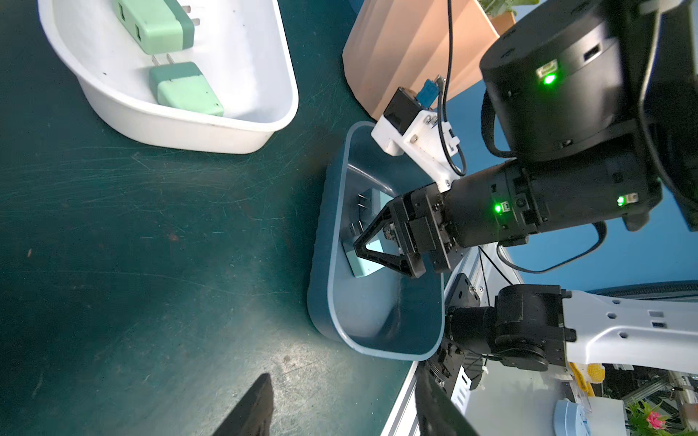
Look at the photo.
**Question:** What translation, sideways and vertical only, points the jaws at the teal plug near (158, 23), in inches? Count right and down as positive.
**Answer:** (-6.3, -5.6)

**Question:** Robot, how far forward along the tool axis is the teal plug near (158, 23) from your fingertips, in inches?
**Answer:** 7.9

